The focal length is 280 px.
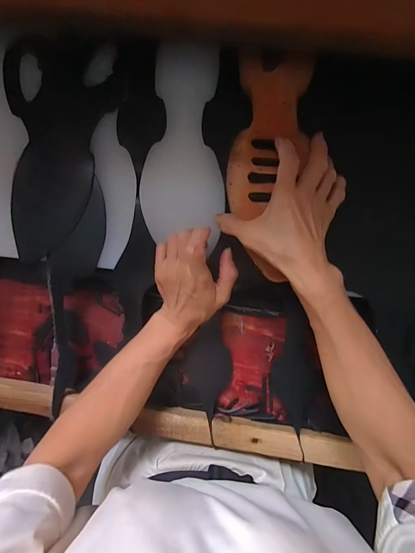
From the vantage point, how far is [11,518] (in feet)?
0.676

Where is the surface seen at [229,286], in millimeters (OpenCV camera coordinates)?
(25, 12, 324)

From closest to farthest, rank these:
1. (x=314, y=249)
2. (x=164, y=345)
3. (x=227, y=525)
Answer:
(x=227, y=525), (x=314, y=249), (x=164, y=345)

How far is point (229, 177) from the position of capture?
317 mm

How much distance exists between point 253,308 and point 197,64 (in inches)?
12.06

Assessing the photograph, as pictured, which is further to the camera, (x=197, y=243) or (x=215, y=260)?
(x=215, y=260)

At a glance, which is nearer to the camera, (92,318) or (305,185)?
(305,185)

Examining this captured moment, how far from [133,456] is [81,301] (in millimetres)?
223

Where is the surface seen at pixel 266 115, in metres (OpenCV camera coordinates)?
(0.065, -0.179, 0.316)

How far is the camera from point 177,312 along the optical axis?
33.4 cm

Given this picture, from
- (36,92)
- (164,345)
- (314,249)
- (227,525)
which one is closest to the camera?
(227,525)

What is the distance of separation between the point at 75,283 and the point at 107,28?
0.316 meters

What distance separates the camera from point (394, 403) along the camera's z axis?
0.765 ft

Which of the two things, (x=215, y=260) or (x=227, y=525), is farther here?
(x=215, y=260)

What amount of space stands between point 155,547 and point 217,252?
0.842ft

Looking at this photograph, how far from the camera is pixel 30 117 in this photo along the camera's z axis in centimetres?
35.5

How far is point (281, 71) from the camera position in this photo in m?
0.312

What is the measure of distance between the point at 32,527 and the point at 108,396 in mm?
114

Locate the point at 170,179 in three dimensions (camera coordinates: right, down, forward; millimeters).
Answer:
(-45, -118, 343)

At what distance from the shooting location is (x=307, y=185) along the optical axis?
280mm

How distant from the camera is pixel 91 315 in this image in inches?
15.48

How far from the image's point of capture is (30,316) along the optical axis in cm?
40.9

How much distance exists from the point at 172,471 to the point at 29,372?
245 millimetres
